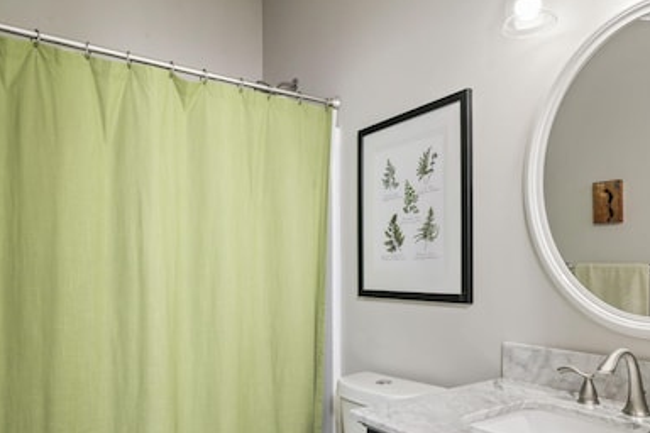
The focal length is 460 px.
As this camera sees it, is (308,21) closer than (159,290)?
No

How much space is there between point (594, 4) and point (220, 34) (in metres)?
1.93

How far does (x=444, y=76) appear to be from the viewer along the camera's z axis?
1.64 meters

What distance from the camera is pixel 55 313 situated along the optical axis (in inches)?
57.9

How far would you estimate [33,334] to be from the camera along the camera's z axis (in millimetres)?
1440

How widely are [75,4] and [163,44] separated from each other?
40cm

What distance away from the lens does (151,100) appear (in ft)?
5.62

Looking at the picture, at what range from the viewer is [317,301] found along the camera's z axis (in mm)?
2007

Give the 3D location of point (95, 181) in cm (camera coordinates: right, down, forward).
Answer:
(-76, -11, 159)

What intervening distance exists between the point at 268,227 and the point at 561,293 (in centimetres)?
113

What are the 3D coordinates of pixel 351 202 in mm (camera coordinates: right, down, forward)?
(119, -52, 2044)

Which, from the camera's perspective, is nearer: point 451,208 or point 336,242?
point 451,208

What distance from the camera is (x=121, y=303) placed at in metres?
1.58

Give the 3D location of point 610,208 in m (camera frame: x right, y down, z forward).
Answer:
(0.74, -0.01, 1.19)

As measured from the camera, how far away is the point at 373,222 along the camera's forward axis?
1904 mm

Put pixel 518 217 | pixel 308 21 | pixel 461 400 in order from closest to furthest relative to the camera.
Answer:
pixel 461 400 < pixel 518 217 < pixel 308 21

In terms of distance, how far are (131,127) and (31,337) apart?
30.0 inches

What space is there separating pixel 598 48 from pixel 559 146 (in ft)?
0.83

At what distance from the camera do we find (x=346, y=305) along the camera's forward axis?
6.64 feet

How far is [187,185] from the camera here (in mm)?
1750

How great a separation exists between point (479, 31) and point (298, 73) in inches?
44.2

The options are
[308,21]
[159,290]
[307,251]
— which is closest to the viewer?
[159,290]

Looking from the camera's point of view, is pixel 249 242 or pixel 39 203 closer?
pixel 39 203
